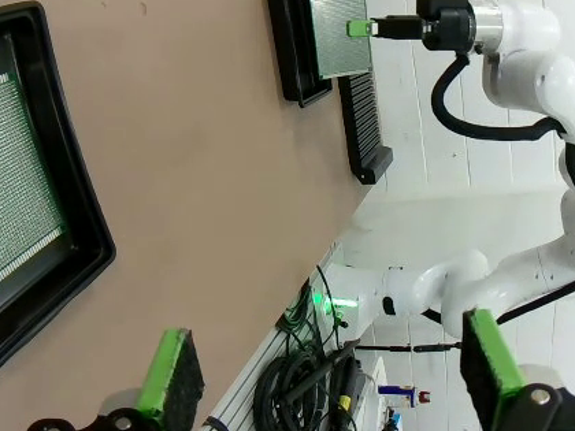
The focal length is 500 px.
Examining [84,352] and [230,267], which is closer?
[84,352]

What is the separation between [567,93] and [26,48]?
0.63 meters

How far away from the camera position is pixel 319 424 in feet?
3.49

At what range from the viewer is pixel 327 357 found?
1143 mm

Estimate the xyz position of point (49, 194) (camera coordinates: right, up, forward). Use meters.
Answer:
(-0.169, 0.012, 0.324)

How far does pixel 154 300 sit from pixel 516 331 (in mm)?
2212

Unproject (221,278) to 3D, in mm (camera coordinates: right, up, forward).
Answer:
(-72, -68, 530)

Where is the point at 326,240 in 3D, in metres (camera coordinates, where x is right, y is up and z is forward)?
(0.065, -0.041, 0.825)

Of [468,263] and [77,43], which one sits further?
[468,263]

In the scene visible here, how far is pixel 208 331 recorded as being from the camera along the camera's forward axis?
0.50m

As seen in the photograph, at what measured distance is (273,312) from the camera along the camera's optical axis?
0.64 metres

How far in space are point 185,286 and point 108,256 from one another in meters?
0.14

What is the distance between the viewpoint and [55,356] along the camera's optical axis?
32.0cm

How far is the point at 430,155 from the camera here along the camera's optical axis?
2079 millimetres

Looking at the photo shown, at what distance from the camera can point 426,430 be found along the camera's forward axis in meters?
2.52

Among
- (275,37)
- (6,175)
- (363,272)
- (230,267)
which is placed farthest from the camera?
(363,272)

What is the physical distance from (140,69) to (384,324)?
2289 mm

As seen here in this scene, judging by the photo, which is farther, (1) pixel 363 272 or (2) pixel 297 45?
(1) pixel 363 272

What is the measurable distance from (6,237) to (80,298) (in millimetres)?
80

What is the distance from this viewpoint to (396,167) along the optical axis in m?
2.17

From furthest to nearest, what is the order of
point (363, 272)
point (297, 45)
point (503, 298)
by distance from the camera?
1. point (363, 272)
2. point (503, 298)
3. point (297, 45)

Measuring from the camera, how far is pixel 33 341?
0.995 ft

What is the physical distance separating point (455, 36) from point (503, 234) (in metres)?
1.56
